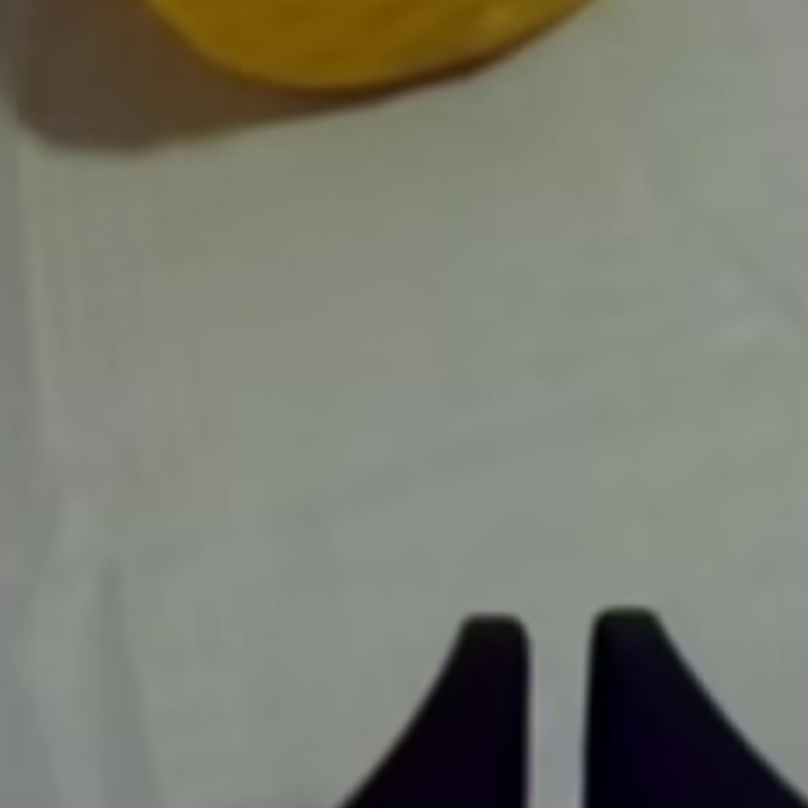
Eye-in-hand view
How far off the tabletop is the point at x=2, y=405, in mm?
0
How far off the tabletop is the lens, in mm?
317
